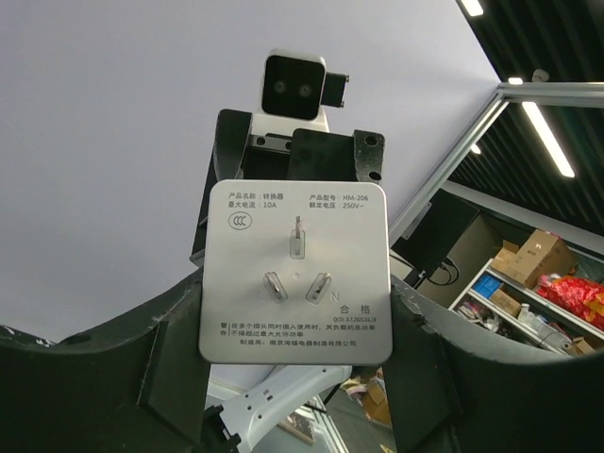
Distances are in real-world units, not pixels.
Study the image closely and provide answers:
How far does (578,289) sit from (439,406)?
4.01 meters

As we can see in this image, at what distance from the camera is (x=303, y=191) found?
12.8 cm

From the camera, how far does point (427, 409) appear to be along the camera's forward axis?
8.6 cm

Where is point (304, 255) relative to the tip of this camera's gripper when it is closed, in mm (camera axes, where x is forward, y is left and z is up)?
(-29, -2, 11)

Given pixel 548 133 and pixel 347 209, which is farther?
pixel 548 133

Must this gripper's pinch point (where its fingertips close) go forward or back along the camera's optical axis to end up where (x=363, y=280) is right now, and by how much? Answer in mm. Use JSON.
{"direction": "back", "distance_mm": 31}

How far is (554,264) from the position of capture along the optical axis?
12.018ft

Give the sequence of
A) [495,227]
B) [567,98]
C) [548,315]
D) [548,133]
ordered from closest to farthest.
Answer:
[567,98] → [548,133] → [548,315] → [495,227]

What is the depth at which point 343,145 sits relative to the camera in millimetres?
245

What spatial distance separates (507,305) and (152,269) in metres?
3.82

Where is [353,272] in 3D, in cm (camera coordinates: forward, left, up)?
(11.9, -1.6, -1.4)

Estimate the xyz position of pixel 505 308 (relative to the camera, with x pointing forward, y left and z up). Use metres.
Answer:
(3.649, -2.019, -0.782)

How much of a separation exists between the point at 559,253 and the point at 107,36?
4.23m

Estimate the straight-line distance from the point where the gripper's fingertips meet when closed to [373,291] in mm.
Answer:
40

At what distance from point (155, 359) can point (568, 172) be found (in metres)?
3.96

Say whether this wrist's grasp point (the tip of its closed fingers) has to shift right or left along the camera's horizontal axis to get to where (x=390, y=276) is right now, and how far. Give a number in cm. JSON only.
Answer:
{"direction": "right", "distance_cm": 3.2}

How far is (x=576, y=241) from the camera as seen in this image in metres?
3.80

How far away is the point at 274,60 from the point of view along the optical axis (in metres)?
0.25

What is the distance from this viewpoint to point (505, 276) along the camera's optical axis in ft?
12.47

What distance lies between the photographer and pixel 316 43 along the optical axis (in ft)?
2.11

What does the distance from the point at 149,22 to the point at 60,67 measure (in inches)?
5.71

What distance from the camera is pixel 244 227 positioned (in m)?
0.12

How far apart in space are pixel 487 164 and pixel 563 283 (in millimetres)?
1485

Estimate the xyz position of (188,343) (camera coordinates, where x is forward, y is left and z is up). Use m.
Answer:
(0.102, 0.032, -0.032)

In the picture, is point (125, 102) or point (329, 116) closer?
point (125, 102)

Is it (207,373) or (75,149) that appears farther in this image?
(75,149)

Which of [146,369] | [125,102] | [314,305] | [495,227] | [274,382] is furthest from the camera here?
[495,227]
